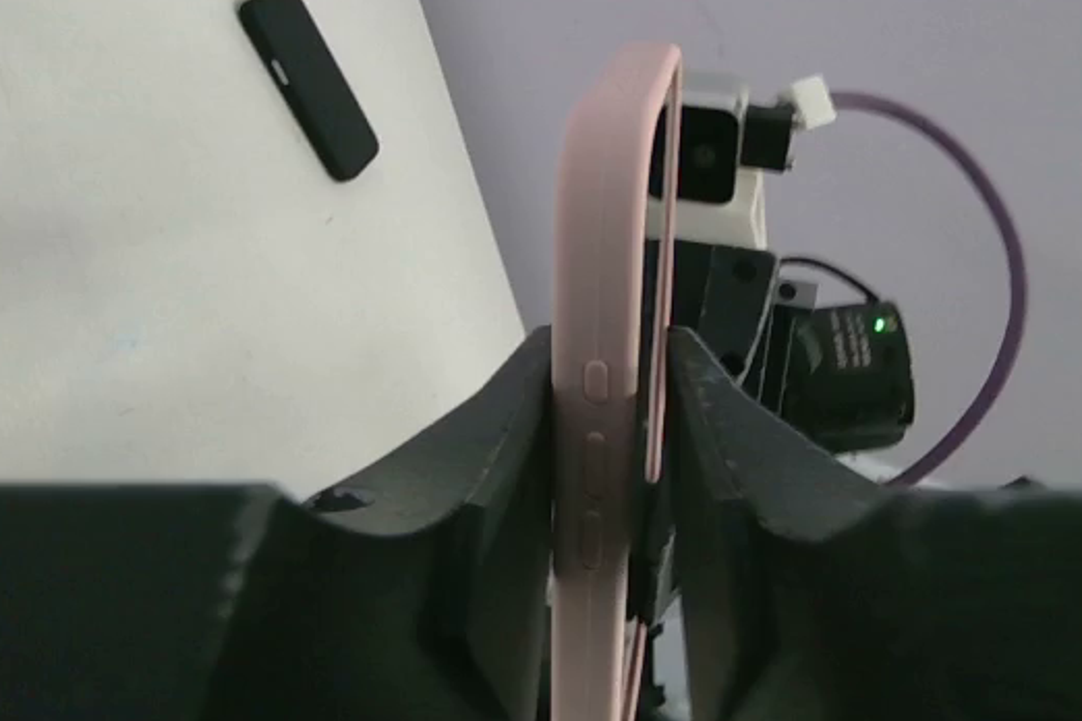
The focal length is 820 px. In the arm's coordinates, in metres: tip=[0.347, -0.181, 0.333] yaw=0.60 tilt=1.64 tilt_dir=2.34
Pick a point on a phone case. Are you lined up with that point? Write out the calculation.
Phone case: pixel (608, 255)
Going straight down, the gripper lands: left of the picture
Offset right in the picture ≈ -0.035 m, ignoring height (the point only appears right of the landing spot because of the viewpoint)
Offset up in the picture ≈ -0.021 m
Picture right, in the arm's axes = (cos(yaw), sin(yaw)) = (cos(0.60), sin(0.60)) = (0.825, 0.565)
Picture up, in the arm's axes = (-sin(yaw), cos(yaw)) = (-0.565, 0.825)
Move = offset right · picture right + offset up · picture up = -0.035 · (0.825, 0.565) + (-0.021) · (-0.565, 0.825) = (-0.017, -0.037) m
New position = tip + move = (0.347, -0.181) + (-0.017, -0.037) = (0.330, -0.218) m
Length of the move = √((-0.017)² + (-0.037)²) = 0.041 m
Lined up (within 0.02 m)? 0.041 ≥ 0.02, so no
